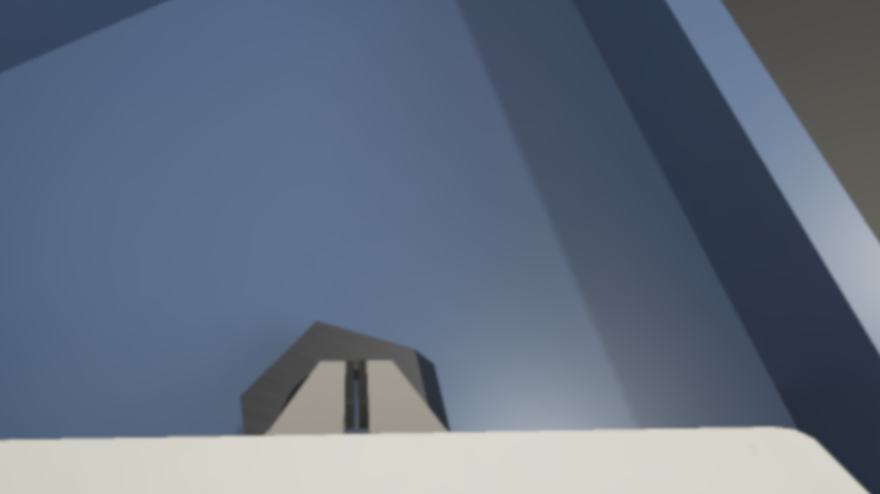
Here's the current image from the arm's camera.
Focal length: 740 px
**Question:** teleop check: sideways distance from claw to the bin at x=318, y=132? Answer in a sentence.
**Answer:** To be in line with the bin at x=318, y=132, the fingertips should slide 1.0 cm to the left.

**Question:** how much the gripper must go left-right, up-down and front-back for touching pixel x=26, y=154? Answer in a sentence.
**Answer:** The arm brings its fingertips to pixel x=26, y=154 by translating the gripper 10.0 cm to the left, 2.3 cm up and 9.0 cm forward.

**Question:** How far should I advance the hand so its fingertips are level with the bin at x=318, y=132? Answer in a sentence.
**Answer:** The along-axis distance from the fingertips to the bin at x=318, y=132 works out to 6.4 cm.

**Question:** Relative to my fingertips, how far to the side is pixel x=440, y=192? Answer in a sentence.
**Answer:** The arm's lateral step to align the jaws with pixel x=440, y=192 is 2.1 cm to the right.

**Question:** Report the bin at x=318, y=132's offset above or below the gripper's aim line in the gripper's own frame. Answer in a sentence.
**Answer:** In the gripper frame, the vertical correction needed to align with the bin at x=318, y=132 is 3.5 cm up.

